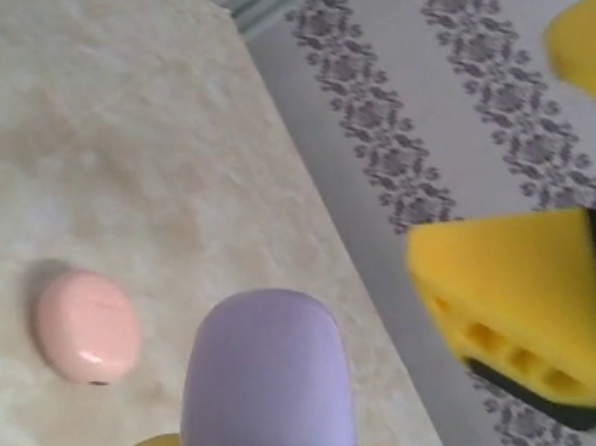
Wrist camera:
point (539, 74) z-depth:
68.5 cm
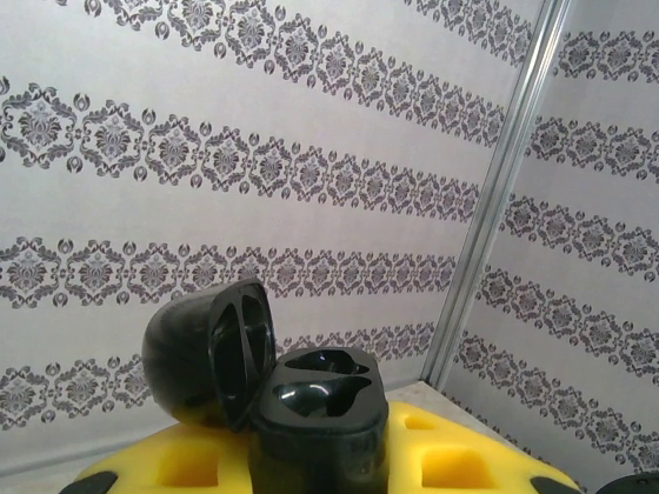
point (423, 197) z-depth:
73.9 cm
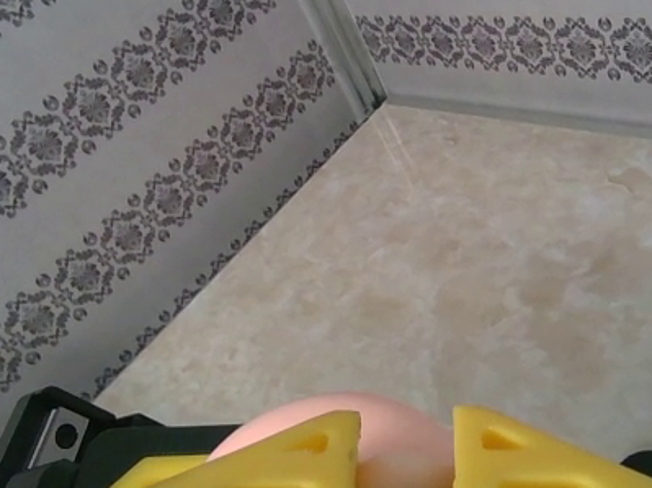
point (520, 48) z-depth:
65.5 cm
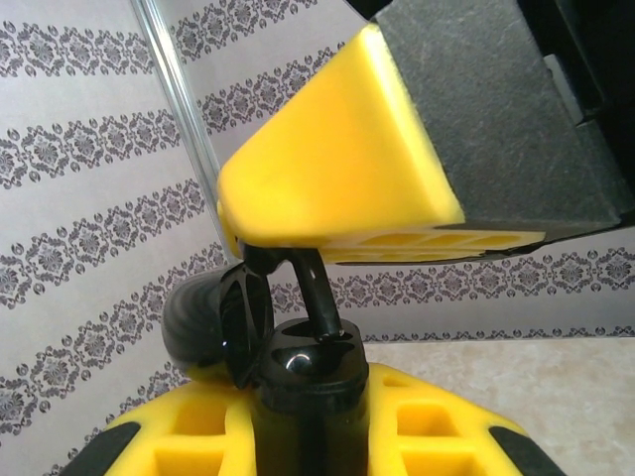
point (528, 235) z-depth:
7.3 cm
